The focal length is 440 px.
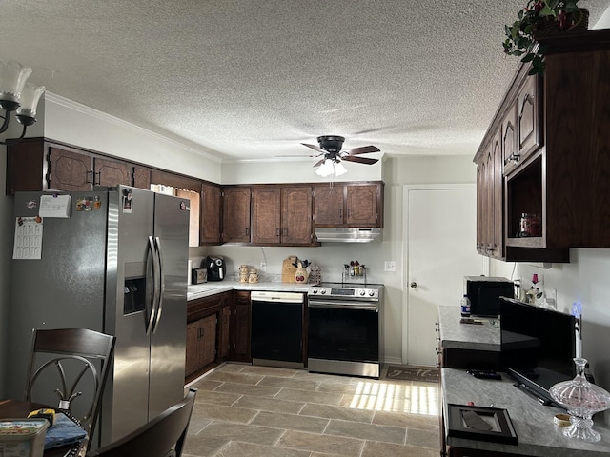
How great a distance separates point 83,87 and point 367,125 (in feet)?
7.38

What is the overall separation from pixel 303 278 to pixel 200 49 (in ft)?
11.9

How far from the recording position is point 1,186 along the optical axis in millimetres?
3215

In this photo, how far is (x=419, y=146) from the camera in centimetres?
479

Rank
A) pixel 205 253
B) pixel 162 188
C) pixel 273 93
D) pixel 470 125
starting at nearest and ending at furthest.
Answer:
pixel 273 93
pixel 470 125
pixel 162 188
pixel 205 253

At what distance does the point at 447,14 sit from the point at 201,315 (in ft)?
12.5

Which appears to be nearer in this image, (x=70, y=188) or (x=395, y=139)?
(x=70, y=188)

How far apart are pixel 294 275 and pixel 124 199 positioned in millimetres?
3060

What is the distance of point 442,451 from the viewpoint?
2.60 m

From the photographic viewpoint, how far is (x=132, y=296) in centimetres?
309

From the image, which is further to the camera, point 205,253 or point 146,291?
point 205,253

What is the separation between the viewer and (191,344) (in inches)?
181

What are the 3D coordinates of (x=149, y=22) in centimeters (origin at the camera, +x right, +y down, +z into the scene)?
(-74, -98, 209)

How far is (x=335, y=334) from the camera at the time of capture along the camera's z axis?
500 cm

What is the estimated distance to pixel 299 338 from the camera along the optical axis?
512cm

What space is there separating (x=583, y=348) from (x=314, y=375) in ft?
10.9

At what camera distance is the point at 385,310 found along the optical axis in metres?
5.43

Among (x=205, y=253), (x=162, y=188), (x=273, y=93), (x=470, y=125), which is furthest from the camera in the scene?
(x=205, y=253)

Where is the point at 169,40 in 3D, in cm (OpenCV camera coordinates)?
(-70, -98, 228)

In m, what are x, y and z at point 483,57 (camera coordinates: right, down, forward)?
(1.01, -0.97, 2.48)

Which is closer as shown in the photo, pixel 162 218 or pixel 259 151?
pixel 162 218

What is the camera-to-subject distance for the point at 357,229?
5.23 metres

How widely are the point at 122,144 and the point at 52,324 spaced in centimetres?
167
